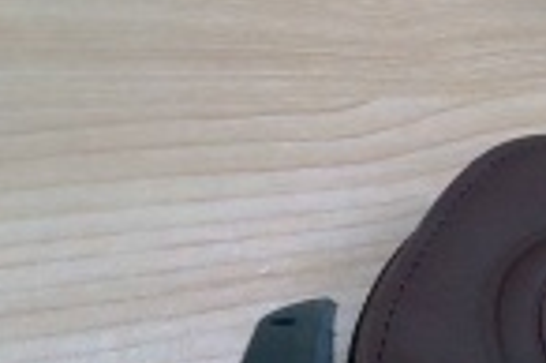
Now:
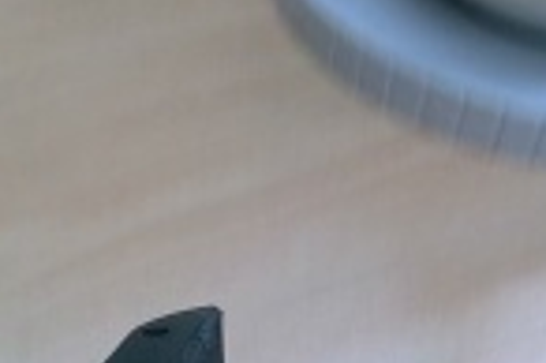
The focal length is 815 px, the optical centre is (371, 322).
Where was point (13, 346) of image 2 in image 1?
[427, 179]
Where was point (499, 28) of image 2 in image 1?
out of view
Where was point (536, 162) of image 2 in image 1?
out of view
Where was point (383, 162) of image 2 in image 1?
out of view
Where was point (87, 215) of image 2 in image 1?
[466, 97]
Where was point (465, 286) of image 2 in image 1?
out of view
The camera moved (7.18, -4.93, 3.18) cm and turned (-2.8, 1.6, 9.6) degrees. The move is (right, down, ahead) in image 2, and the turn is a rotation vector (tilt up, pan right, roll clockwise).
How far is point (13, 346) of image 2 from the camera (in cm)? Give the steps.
Match in image 1: (427, 179)
Lens distortion: small
Corrected for the turn = (427, 179) rotated by (2.8, -1.6, -9.6) degrees = (377, 132)
Parallax in x = 377 - 13 = 364 px
Pixels from centre = 377 - 371 = 6 px
Depth = (focal length * move right - pixels from centre * move ahead) / parallax = (815 * 7.18 - 6 * 3.18) / 364 = (5851.7 - 19.08) / 364 = 5832.62 / 364 = 16.0 cm
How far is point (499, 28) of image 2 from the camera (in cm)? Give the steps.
Match in image 1: out of view, so can't triangulate
Estimated depth ~ 22.5 cm
